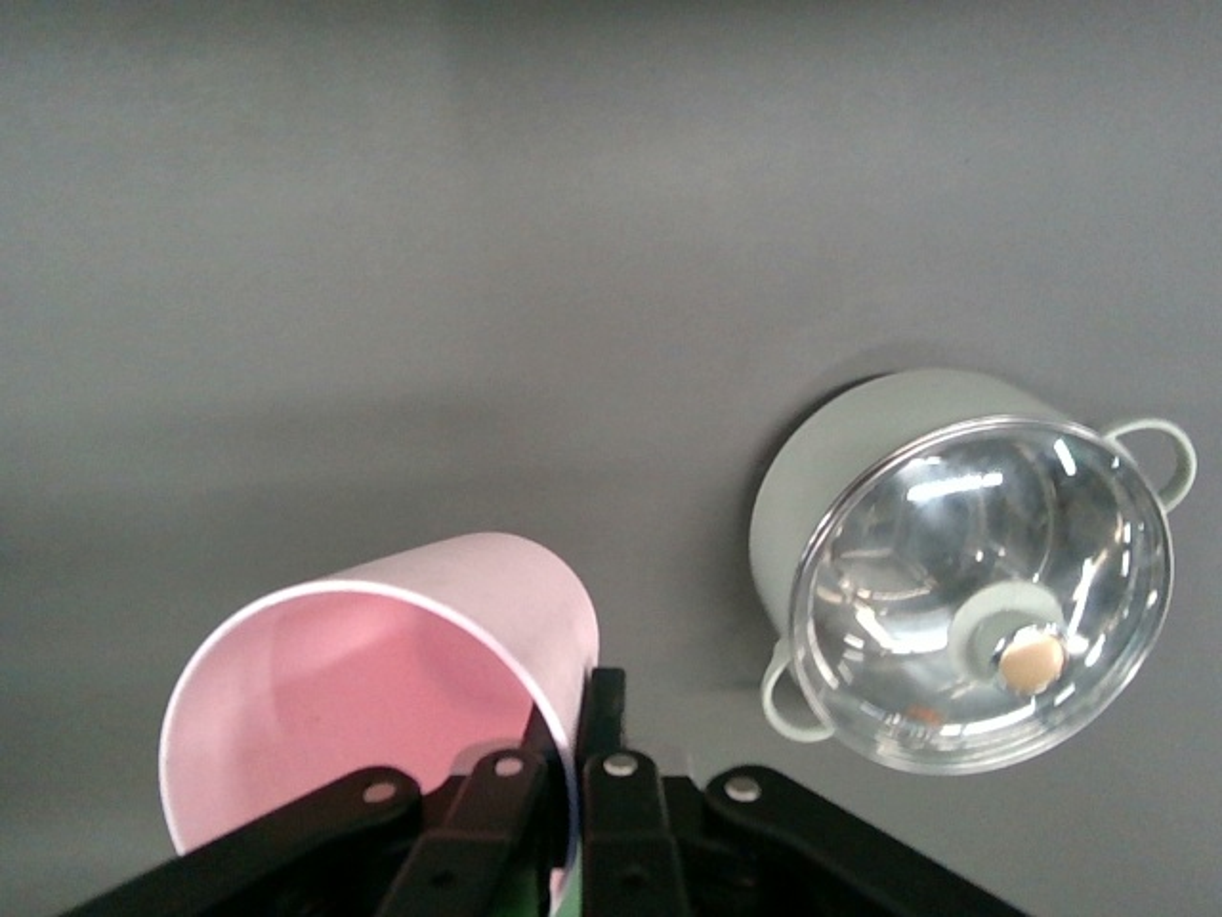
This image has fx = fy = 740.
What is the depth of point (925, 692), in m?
0.52
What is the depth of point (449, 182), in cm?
48.5
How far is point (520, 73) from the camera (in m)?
0.47
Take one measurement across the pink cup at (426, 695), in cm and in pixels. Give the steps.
Real size ≈ 7.1 cm
Edge pixels: (176, 686), (579, 701)
Size in pixels = √((579 − 176)² + (701 − 686)²) = 403 px
